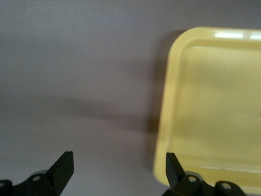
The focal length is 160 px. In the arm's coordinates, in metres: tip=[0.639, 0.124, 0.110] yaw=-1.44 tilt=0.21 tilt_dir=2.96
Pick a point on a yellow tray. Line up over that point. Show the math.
Yellow tray: at (212, 102)
Where the gripper would land: (128, 113)
Offset right in the picture: about 0.136 m
Offset up in the picture: about 0.020 m
Picture right, in the arm's axes = (cos(yaw), sin(yaw)) = (cos(-1.44), sin(-1.44)) = (0.130, -0.991)
Picture up, in the arm's axes = (-sin(yaw), cos(yaw)) = (0.991, 0.130)
Move = offset right * picture right + offset up * picture up = 0.136 * (0.130, -0.991) + 0.020 * (0.991, 0.130) = (0.038, -0.132) m
Target = tip + move = (0.639, 0.124) + (0.038, -0.132) = (0.677, -0.008) m
Length of the move = sqrt(0.038^2 + (-0.132)^2) = 0.137 m
Already lined up (within 0.02 m)? 0.137 >= 0.02, so no
